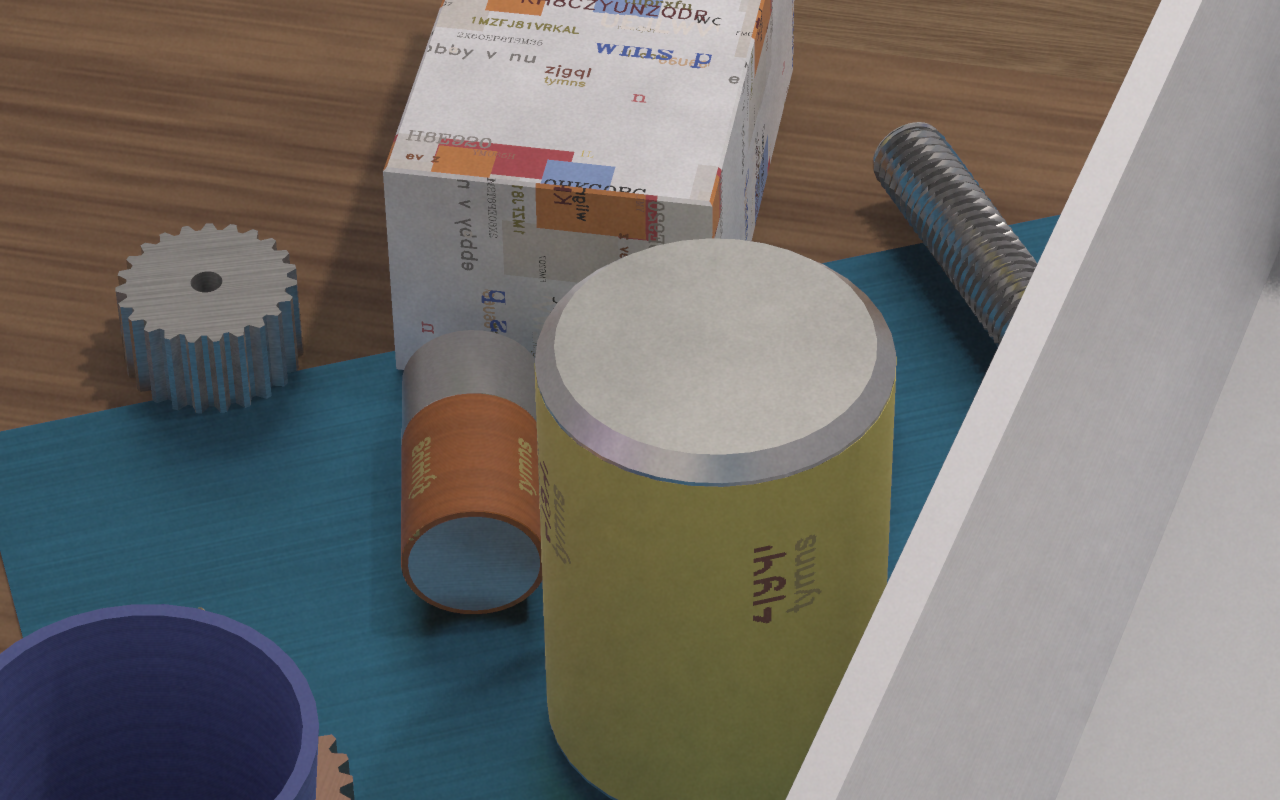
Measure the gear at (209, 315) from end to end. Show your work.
Real size ≈ 4.7 cm
Opposite edges: (199, 231), (222, 412)
Size in pixels = √((222 − 199)² + (412 − 231)²) = 182 px
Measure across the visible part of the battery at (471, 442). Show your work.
Real size ≈ 6.8 cm
Opposite edges: (471, 330), (471, 613)
Size in pixels = 613 − 330 = 283 px
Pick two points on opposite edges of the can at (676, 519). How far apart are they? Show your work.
Real size ≈ 7.2 cm
Opposite edges: (540, 519), (889, 519)
Size in pixels = 889 − 540 = 349 px
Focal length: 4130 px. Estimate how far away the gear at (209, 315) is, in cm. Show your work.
Depth = focal length × real size / size in pixels = 4130 × 4.7 / 182 = 106.7 cm
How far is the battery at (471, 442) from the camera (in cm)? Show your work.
Depth = focal length × real size / size in pixels = 4130 × 6.8 / 283 = 99.2 cm
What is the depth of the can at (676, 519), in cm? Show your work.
Depth = focal length × real size / size in pixels = 4130 × 7.2 / 349 = 85.2 cm
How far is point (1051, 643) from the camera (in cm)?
83.8
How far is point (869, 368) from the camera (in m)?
0.836
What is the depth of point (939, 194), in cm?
101.0
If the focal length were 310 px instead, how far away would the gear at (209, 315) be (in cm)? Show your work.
Depth = focal length × real size / size in pixels = 310 × 4.7 / 182 = 8.0 cm
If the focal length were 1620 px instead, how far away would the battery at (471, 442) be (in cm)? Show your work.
Depth = focal length × real size / size in pixels = 1620 × 6.8 / 283 = 38.9 cm
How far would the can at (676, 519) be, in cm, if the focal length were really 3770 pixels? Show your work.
Depth = focal length × real size / size in pixels = 3770 × 7.2 / 349 = 77.8 cm
